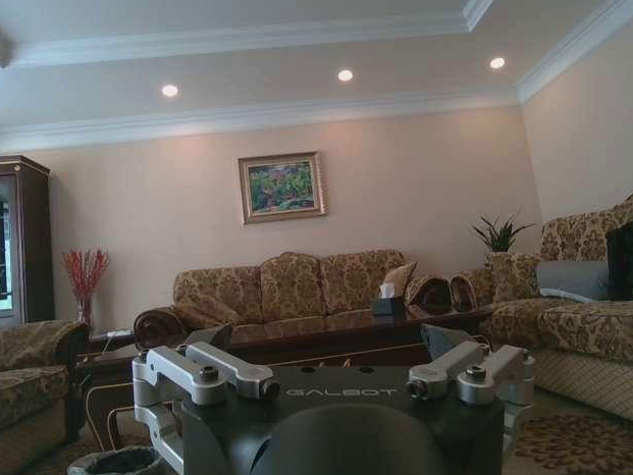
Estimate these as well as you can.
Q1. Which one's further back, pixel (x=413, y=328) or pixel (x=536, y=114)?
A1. pixel (x=536, y=114)

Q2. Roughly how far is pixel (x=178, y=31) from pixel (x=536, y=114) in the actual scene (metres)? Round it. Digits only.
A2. 3.4

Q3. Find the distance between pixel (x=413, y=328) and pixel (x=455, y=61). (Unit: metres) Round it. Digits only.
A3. 2.8

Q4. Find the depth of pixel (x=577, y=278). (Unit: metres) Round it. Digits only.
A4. 2.1

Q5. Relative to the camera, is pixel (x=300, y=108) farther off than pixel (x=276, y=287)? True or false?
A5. True.

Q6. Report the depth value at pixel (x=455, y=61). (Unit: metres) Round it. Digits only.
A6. 3.5

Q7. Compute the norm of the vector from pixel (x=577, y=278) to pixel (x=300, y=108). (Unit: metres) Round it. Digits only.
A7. 2.8

